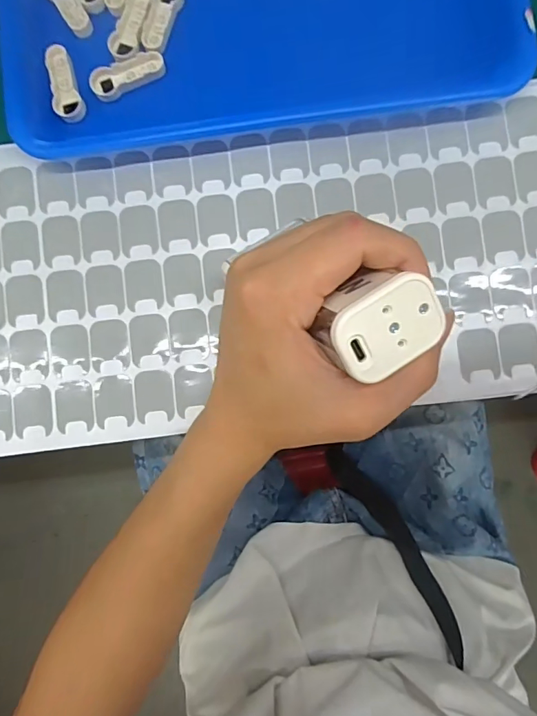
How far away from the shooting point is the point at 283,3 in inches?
12.69

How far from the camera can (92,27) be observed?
322 millimetres

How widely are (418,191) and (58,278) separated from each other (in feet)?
0.81

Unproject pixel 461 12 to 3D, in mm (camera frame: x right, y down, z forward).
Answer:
(126, -225, 303)

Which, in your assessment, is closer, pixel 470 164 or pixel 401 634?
pixel 470 164

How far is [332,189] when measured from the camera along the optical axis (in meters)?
0.31

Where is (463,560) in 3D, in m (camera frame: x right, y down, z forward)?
(0.179, 0.187, 0.424)

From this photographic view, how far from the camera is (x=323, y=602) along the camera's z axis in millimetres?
404

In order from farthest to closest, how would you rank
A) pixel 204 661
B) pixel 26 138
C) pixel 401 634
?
pixel 204 661, pixel 401 634, pixel 26 138

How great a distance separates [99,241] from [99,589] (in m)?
0.21

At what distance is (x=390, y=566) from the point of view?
1.395ft

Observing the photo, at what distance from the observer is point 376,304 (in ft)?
0.51

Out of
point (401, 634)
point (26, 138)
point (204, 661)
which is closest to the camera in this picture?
point (26, 138)

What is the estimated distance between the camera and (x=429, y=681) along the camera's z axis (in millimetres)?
317

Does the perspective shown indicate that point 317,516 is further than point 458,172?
Yes

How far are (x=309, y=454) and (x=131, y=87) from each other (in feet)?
1.54

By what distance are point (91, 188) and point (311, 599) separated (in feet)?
1.24

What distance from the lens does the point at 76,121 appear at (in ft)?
1.04

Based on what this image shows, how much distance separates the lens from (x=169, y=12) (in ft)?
1.04

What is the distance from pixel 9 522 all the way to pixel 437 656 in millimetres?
1062

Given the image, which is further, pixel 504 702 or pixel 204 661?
pixel 204 661

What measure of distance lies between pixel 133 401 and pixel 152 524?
99 mm

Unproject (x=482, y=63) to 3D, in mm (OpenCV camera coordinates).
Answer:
(136, -188, 296)
